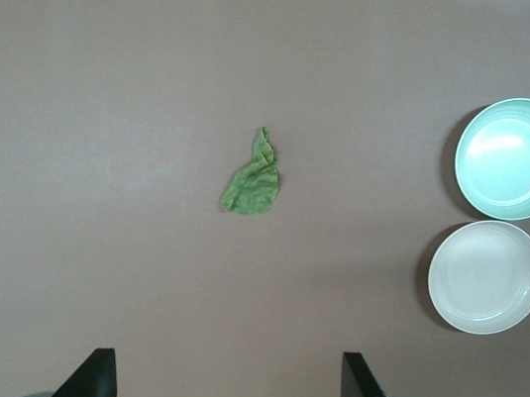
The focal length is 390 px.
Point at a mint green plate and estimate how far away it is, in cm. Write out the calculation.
Position in the image: (511, 154)
Edge pixels: (511, 99), (511, 219)
Apparent size = 219 - 99 = 120 px
True size ≈ 19.6 cm
Depth = focal length * true size / apparent size = 390 * 19.6 / 120 = 63.7 cm
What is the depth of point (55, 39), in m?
0.63
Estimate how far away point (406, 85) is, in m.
0.64
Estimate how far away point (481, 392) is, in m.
0.69
